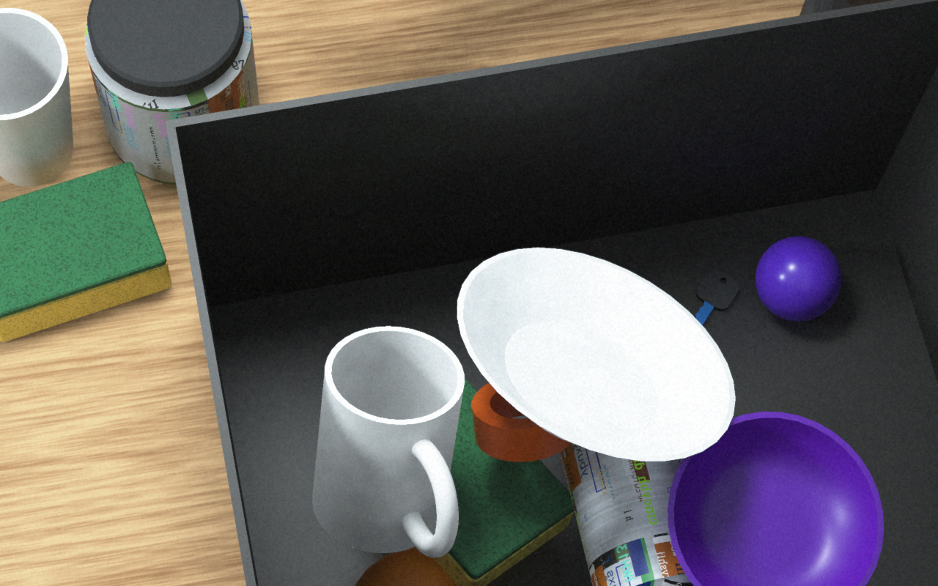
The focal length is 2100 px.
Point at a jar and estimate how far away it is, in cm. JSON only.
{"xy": [166, 70], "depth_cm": 110.8}
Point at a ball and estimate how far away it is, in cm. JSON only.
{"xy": [798, 278], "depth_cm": 115.2}
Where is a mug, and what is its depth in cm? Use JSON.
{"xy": [389, 457], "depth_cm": 96.5}
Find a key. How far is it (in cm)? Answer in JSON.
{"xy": [715, 294], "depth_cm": 119.2}
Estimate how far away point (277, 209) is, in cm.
108.4
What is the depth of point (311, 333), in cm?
117.6
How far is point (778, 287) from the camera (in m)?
1.157
